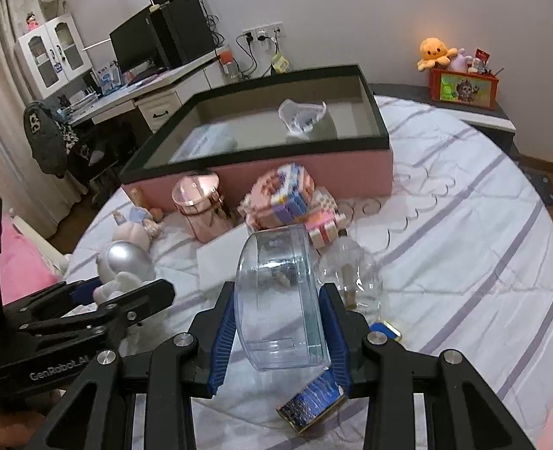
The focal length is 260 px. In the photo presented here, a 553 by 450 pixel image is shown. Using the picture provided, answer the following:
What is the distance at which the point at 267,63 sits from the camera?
1.30 metres

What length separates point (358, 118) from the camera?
12.52 inches

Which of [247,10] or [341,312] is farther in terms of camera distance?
[247,10]

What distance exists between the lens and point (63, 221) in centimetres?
194.8

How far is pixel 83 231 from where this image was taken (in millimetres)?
1679

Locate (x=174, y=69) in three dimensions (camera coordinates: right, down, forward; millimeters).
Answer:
(-537, -818, 1142)

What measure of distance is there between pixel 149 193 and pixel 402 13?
1331mm

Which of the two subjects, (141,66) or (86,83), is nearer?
(141,66)

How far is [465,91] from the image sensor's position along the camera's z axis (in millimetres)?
827

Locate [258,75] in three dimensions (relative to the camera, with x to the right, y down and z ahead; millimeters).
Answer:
(-104, -874, 1377)

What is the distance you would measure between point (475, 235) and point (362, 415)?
15.4cm

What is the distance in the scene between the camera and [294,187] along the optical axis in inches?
7.26

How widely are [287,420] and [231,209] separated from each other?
0.19 m

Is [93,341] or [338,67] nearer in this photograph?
[93,341]

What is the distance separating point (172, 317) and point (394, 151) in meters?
0.27

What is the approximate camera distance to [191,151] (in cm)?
29.1

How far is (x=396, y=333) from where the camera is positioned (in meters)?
0.13

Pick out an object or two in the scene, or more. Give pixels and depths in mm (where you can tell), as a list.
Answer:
- glass bottle (352, 269)
- clear plastic container (279, 308)
- small dark blue card box (313, 406): 114 mm
